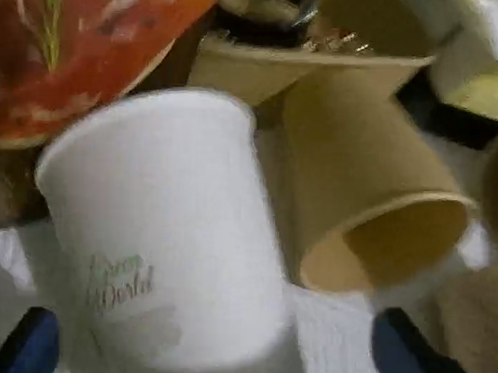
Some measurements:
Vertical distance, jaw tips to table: 0.032 m
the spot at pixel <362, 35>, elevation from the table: 0.029 m
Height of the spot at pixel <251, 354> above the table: 0.052 m
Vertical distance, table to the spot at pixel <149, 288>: 0.050 m
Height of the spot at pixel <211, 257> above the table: 0.056 m
